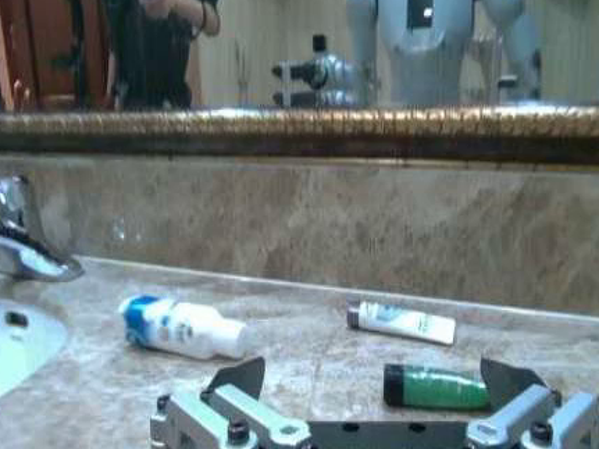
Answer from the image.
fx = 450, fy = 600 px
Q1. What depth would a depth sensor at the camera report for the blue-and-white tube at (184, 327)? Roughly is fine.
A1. I'd estimate 45 cm.

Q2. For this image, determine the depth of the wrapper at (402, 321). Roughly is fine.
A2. I'd say 48 cm.

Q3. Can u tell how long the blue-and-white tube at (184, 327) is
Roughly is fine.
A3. My estimate is 14 cm.

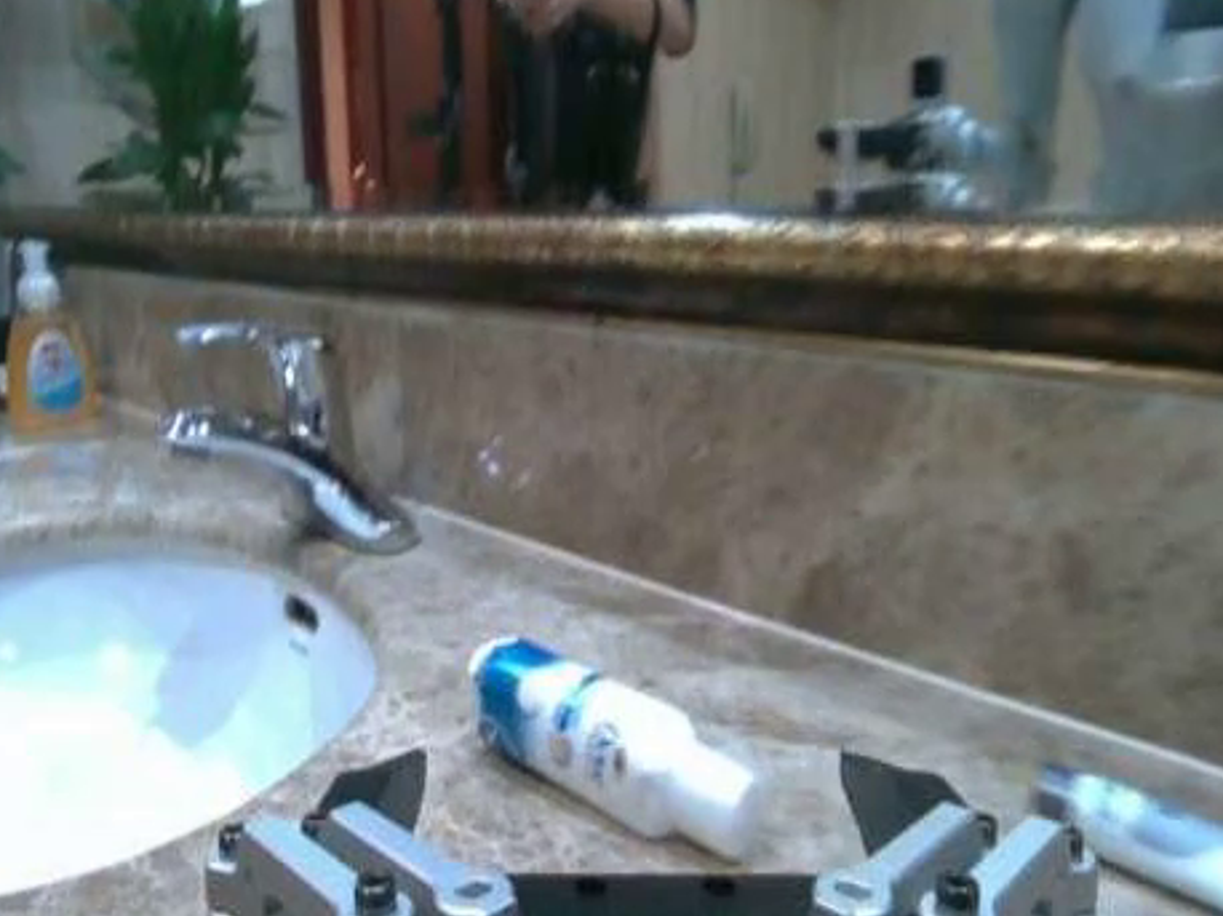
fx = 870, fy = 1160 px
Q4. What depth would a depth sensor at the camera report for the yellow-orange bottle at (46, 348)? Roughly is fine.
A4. I'd estimate 100 cm.

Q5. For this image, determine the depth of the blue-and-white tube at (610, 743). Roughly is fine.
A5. I'd say 36 cm.

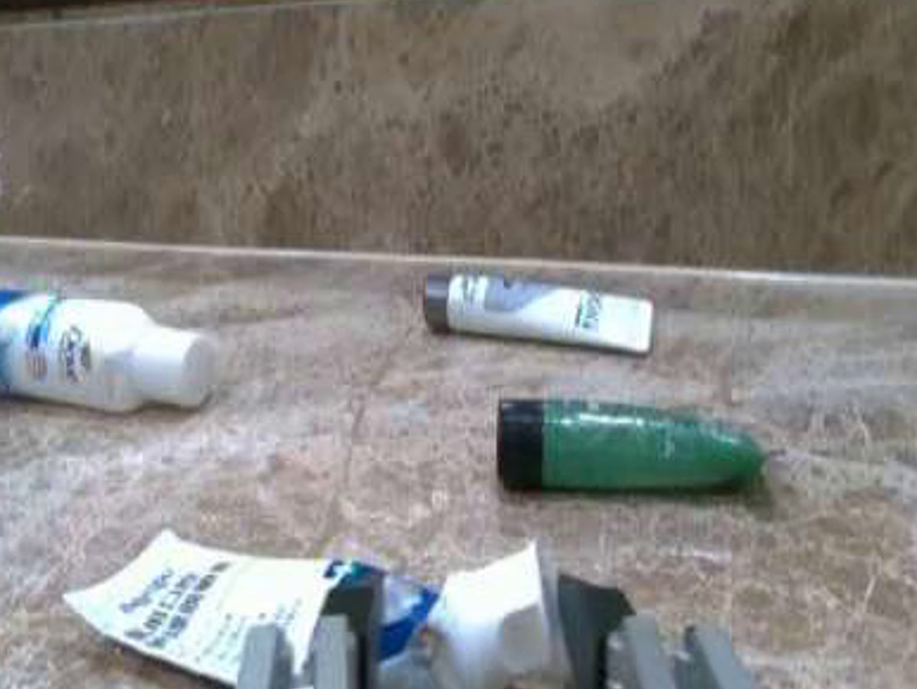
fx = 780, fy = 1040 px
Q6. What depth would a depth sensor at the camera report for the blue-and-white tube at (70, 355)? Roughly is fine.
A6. I'd estimate 37 cm.

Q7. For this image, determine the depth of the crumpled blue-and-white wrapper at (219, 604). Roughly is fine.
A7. I'd say 26 cm.

